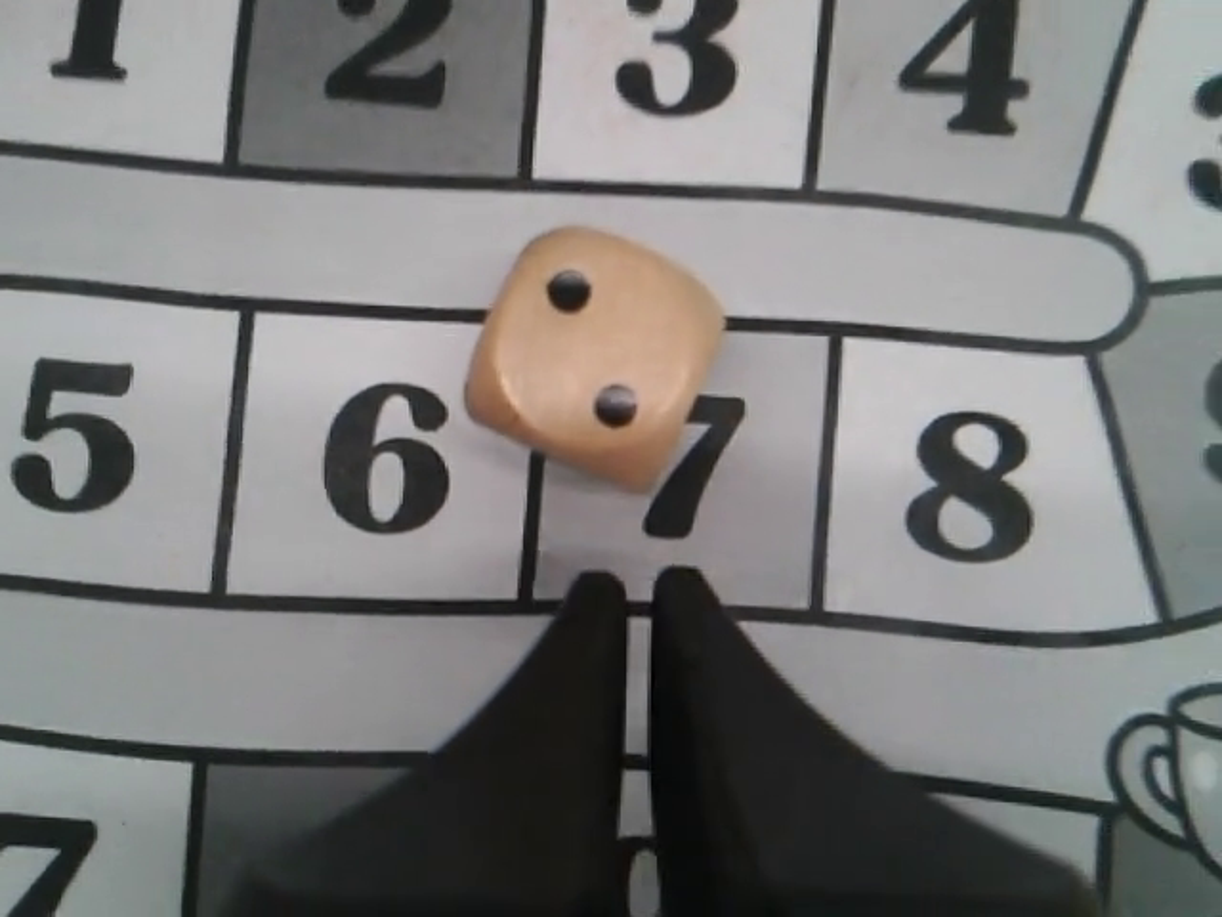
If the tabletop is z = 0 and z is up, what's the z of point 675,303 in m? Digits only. 0.027
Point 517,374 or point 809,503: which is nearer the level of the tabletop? point 809,503
